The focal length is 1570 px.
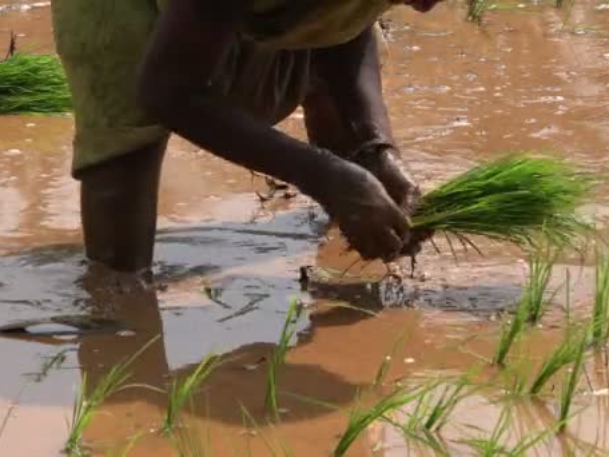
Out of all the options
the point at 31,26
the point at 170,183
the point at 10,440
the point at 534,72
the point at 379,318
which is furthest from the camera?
the point at 31,26

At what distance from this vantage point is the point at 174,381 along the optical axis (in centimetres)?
285

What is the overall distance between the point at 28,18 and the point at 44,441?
4170 mm

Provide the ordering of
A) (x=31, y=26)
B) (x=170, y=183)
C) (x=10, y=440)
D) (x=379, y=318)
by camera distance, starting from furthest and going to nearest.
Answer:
1. (x=31, y=26)
2. (x=170, y=183)
3. (x=379, y=318)
4. (x=10, y=440)

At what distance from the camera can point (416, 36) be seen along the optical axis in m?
6.13

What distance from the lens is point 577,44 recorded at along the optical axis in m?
5.86

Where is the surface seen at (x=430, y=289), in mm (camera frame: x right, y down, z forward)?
(286, 138, 3572)

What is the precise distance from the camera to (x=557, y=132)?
477cm

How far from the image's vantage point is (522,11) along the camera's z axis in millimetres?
6424

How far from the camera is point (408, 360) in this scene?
3127 mm

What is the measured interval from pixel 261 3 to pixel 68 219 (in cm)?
122

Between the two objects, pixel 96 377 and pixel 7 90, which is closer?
pixel 96 377

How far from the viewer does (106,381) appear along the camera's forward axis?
276 centimetres

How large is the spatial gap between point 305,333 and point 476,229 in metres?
0.50

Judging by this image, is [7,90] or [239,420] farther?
[7,90]

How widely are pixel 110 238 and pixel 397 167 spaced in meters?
0.68

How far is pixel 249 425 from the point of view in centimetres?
279

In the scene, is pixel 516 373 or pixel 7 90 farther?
pixel 7 90

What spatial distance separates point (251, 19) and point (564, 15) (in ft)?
10.9

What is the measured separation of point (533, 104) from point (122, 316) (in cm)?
208

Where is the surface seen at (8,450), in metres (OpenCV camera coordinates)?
(-0.51, 0.38, 2.69)

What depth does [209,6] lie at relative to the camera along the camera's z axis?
3042 millimetres

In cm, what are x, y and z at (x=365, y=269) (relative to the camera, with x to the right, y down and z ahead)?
(15, 10, 376)
